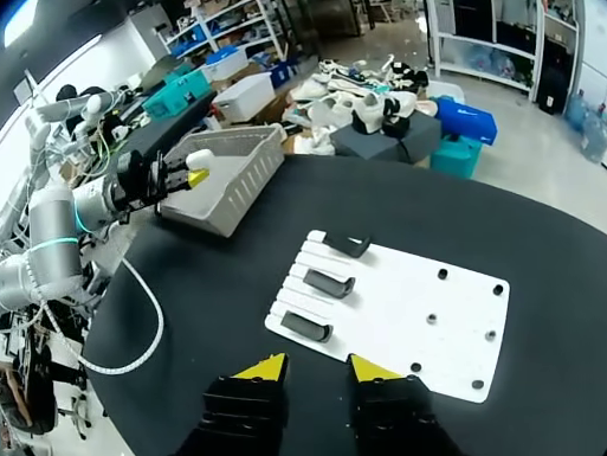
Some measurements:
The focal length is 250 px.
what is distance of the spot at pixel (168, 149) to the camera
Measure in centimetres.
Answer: 113.2
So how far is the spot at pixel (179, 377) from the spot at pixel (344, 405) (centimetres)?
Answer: 26.2
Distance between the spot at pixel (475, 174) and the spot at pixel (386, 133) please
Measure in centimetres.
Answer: 98.6
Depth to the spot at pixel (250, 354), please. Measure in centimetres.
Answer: 30.0
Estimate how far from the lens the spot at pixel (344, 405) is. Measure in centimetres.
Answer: 23.0
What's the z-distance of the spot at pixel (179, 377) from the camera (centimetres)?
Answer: 30.8
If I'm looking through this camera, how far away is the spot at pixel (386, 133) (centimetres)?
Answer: 68.9
